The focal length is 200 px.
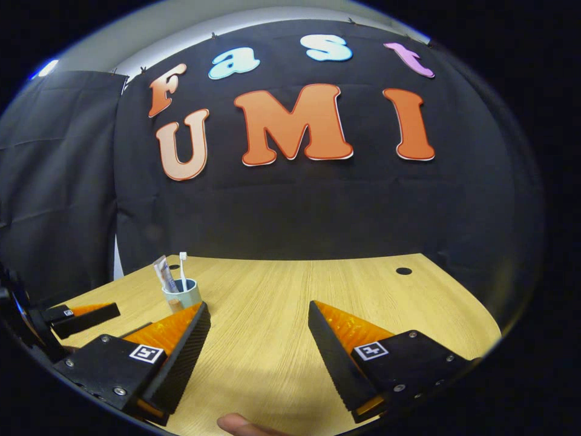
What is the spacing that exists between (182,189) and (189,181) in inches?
1.76

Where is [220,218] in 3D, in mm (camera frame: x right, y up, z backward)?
(-235, 0, -622)

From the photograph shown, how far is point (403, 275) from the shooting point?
0.47 meters

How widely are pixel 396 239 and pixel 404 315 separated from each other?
310 millimetres

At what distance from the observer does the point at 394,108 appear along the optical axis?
0.44 m

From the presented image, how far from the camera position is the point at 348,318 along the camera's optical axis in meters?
0.11

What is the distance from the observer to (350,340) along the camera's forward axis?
3.48 inches

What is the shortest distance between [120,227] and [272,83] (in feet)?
3.11

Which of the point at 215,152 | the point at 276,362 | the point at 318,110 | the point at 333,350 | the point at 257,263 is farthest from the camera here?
the point at 257,263

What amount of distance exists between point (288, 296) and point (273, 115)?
1.847ft

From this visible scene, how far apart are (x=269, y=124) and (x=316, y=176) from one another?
8.78 inches

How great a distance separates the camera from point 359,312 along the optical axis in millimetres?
352

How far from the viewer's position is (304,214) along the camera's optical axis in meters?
0.57

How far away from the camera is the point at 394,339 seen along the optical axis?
2.91 inches

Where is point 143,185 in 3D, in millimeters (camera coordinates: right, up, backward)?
(-621, 168, -640)

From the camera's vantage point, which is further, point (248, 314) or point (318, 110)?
point (318, 110)

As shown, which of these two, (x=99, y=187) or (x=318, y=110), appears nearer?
(x=318, y=110)

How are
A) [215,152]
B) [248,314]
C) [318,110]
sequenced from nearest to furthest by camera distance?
[248,314], [318,110], [215,152]

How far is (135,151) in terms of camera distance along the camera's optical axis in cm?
59.4

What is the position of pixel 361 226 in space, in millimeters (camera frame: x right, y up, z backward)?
(216, -26, -556)

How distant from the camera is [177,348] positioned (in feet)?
0.22

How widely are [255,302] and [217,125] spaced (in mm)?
610

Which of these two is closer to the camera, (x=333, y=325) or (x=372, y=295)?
(x=333, y=325)
